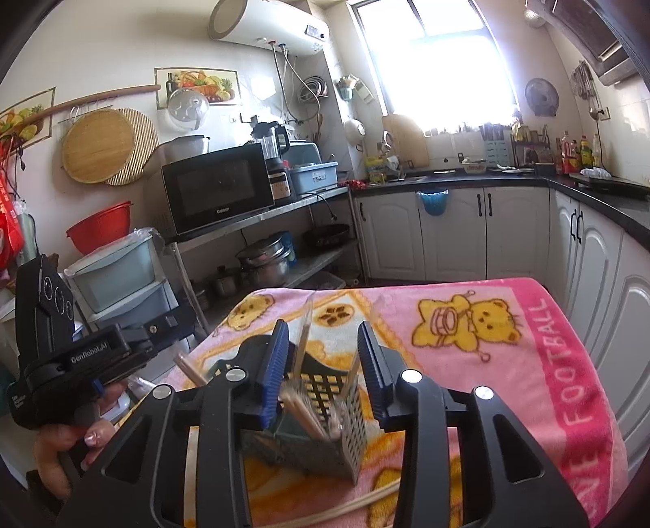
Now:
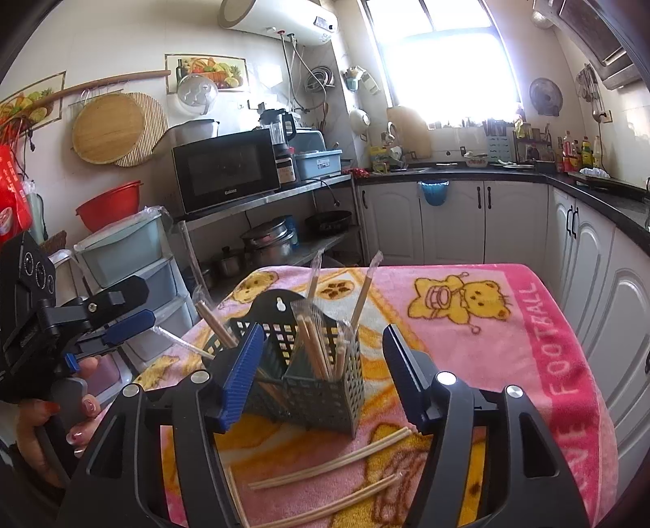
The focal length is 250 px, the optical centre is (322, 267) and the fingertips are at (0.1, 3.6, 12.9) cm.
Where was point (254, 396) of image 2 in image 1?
[248, 443]
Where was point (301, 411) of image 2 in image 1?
[297, 460]
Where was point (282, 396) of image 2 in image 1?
[276, 447]
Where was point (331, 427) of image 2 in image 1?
[330, 473]
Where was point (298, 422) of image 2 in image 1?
[295, 467]
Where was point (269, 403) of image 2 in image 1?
[263, 450]
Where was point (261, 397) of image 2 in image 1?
[254, 445]
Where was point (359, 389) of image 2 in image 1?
[359, 430]
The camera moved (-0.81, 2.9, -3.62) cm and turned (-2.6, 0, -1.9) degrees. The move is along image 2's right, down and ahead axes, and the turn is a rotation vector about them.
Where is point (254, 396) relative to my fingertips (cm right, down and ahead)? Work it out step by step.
Match in image 1: (248, 443)
Lens distortion: too large to triangulate
Depth by eye ≈ 26.2 cm
Right of the camera ≈ -8.1 cm
Down from the camera ≈ 15.4 cm
Offset = (right, down, depth) - fingertips = (-8.1, 15.4, 26.2) - (0.1, 3.6, 12.9) = (-8.2, 11.8, 13.3) cm
Would closing now pinch that exact spot? no
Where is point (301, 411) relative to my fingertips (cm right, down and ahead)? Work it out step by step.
Match in image 1: (297, 460)
Lens distortion: too large to triangulate
Depth by eye ≈ 24.5 cm
Right of the camera ≈ -2.4 cm
Down from the camera ≈ 16.1 cm
Offset = (right, down, depth) - fingertips = (-2.4, 16.1, 24.5) - (0.1, 3.6, 12.9) = (-2.5, 12.5, 11.6) cm
Would closing now pinch that exact spot? no
